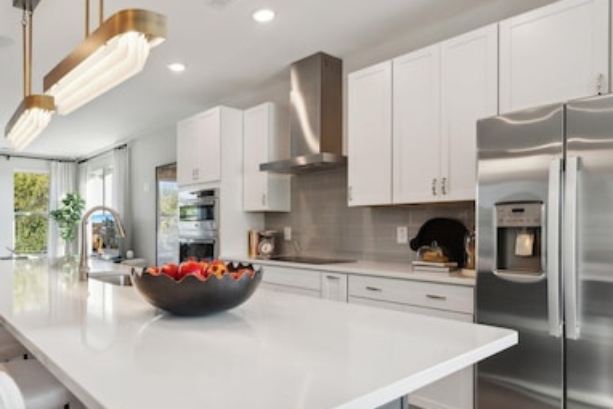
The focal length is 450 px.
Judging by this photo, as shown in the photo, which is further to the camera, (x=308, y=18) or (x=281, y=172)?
(x=281, y=172)

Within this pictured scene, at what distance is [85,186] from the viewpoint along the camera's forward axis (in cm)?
810

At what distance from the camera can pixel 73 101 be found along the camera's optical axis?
2.03 m

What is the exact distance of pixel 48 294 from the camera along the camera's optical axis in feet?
5.56

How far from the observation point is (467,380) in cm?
246

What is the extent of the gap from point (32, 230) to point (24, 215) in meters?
0.32

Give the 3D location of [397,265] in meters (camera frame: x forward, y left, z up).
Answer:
(3.31, -0.61, -0.44)

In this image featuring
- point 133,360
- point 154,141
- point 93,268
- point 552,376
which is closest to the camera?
point 133,360

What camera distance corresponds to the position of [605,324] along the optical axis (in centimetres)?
203

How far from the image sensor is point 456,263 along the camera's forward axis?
300cm

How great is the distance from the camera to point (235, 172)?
13.6ft

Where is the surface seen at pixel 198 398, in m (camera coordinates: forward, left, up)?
(0.70, 0.18, -0.32)

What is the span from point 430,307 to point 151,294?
176 centimetres

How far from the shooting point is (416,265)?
2.88m

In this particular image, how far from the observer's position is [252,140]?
4.08 meters

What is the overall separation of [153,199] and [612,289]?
17.2 ft

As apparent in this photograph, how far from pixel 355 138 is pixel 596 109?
1.50m

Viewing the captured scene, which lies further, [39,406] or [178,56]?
[178,56]

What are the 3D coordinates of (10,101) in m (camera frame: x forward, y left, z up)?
(4.47, 3.17, 1.11)

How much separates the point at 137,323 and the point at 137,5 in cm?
224

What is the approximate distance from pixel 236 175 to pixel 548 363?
9.13ft

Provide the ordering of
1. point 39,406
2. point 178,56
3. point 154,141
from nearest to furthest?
point 39,406 → point 178,56 → point 154,141

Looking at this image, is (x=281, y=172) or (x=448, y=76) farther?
(x=281, y=172)
